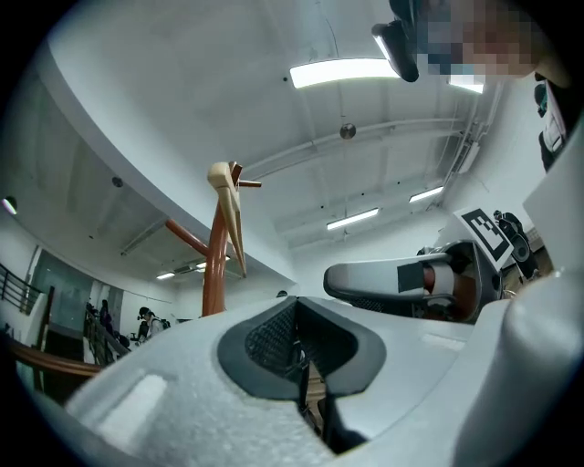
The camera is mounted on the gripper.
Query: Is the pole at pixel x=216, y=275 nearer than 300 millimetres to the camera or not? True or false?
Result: true
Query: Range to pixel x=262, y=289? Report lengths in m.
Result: 3.869 metres
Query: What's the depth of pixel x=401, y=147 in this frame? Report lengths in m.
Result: 2.071 metres
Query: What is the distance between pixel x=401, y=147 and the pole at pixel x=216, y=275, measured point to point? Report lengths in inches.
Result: 135.1 inches
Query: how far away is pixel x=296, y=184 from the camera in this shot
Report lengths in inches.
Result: 102.8 inches
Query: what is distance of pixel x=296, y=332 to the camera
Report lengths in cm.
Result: 9.7 centimetres
